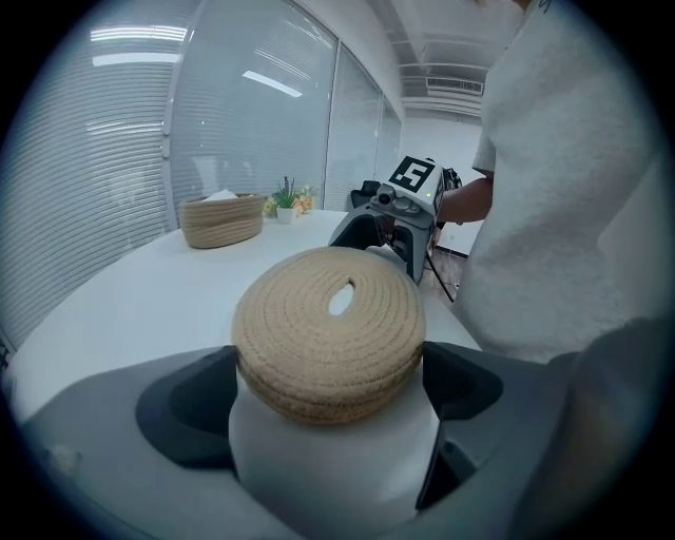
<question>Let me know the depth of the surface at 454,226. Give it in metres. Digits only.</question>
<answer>2.691</answer>
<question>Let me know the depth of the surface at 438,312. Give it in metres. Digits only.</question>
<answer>0.161</answer>
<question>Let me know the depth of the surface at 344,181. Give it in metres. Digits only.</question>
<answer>1.468</answer>
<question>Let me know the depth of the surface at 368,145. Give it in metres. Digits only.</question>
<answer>1.597</answer>
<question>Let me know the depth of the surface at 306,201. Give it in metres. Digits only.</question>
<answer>0.590</answer>
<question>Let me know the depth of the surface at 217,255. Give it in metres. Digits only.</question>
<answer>0.225</answer>
